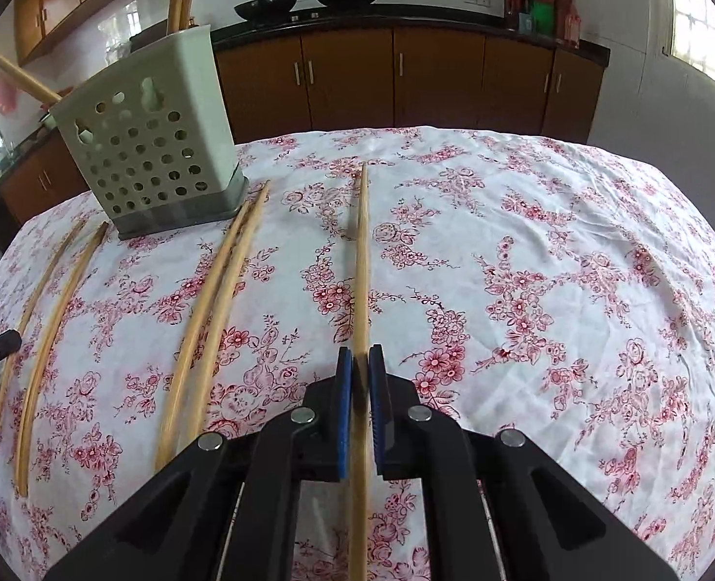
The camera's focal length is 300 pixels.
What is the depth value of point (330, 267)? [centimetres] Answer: 17.4 cm
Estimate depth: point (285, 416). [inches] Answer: 3.1 in
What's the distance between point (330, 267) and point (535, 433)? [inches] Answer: 5.5 in
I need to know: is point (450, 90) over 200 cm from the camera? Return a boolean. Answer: false
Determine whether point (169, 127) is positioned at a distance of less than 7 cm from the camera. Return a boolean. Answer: false
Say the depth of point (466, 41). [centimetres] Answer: 90.3 cm
